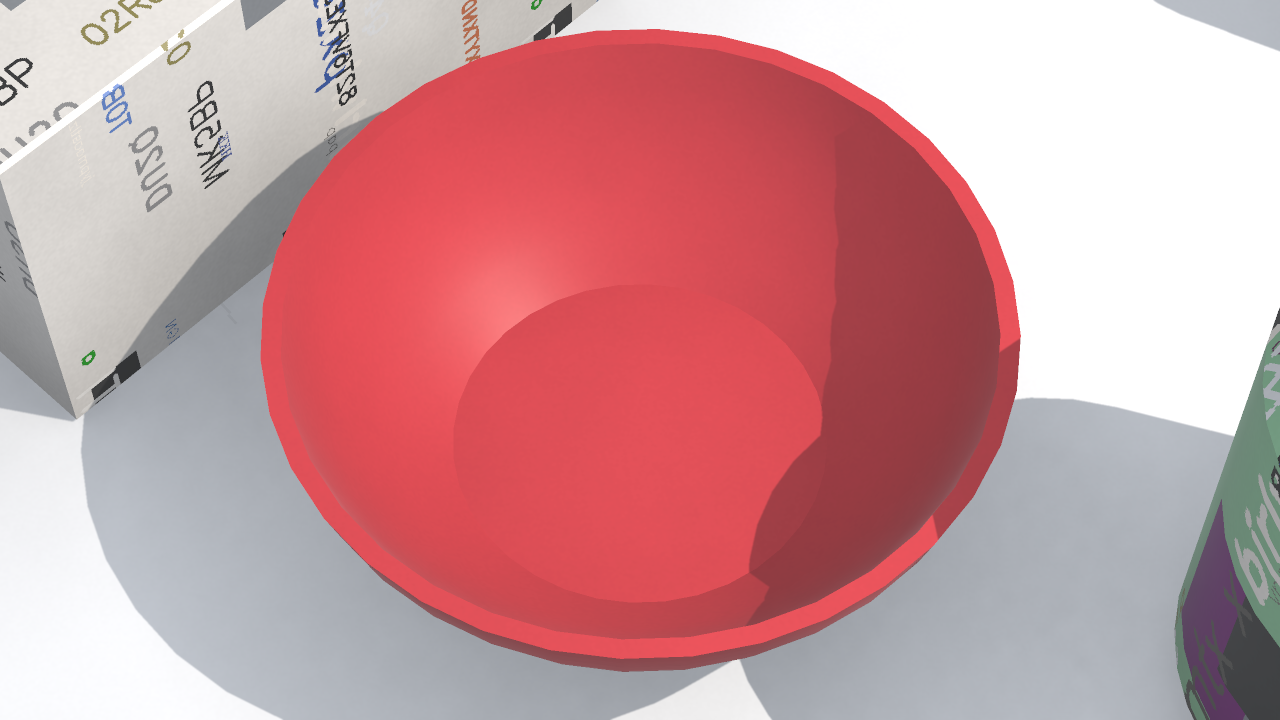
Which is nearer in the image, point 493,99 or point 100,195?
point 100,195

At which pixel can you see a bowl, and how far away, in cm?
[640, 348], 44.1 cm

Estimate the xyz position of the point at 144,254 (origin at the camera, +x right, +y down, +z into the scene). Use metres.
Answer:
(-0.077, -0.016, 0.423)

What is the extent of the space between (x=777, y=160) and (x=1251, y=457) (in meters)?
0.11

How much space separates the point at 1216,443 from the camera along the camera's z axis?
43.6 centimetres

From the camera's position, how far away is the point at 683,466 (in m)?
0.43

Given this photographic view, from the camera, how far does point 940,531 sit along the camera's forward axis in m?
0.38

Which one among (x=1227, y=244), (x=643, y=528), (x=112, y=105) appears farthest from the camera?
(x=1227, y=244)

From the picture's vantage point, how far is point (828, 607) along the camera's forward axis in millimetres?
378

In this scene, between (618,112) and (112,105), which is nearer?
(112,105)

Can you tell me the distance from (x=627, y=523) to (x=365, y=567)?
4.1cm

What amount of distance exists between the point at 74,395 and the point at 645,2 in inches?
4.98

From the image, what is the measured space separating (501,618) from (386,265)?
0.08 metres

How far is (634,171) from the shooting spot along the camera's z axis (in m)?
0.45

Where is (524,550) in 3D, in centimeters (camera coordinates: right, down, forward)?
(-1.8, 2.9, 42.0)

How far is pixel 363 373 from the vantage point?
1.390 feet

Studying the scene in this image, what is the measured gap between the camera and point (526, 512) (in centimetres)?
42.4

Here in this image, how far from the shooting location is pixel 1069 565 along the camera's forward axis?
16.68 inches
